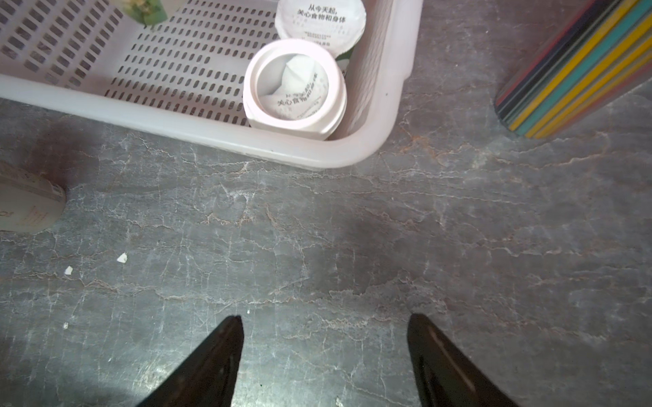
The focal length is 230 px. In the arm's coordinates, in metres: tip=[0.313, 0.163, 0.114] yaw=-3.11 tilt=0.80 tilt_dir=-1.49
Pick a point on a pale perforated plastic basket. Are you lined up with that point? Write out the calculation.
Pale perforated plastic basket: at (157, 79)
Going straight down, the gripper lands at: (328, 307)
Error right in the image: about -0.192 m
Error up in the image: about 0.218 m
Image right, in the arm's axes = (cos(yaw), sin(yaw)) = (cos(-3.11), sin(-3.11)) = (-1.000, -0.032)
Image up, in the arm's axes = (-sin(yaw), cos(yaw)) = (0.032, -1.000)
Move = error right * image right + error up * image up = -0.192 * (-1.000, -0.032) + 0.218 * (0.032, -1.000) = (0.199, -0.212) m
New position = tip + move = (0.313, 0.163) + (0.199, -0.212) = (0.512, -0.049) m
Distance to move = sqrt(0.199^2 + (-0.212)^2) = 0.291 m
Lined up (within 0.02 m)? 0.291 >= 0.02, so no
